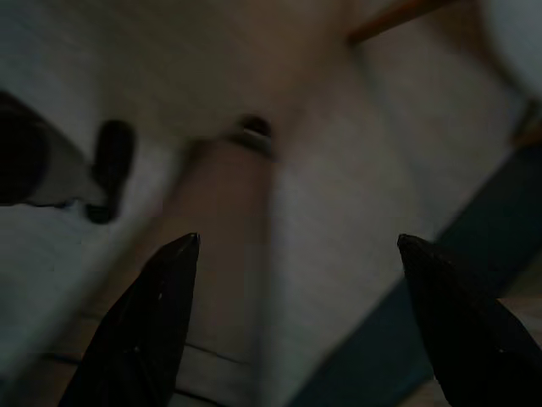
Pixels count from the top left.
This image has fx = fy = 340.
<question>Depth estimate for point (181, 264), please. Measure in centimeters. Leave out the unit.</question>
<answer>9.5</answer>
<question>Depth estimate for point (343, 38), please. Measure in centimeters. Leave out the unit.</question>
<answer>59.0</answer>
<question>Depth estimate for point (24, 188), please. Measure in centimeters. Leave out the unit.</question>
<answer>29.0</answer>
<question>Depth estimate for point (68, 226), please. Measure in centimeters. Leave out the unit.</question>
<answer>62.9</answer>
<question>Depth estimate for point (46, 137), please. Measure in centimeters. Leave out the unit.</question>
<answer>30.0</answer>
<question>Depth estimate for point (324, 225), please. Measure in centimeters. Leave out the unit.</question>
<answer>62.1</answer>
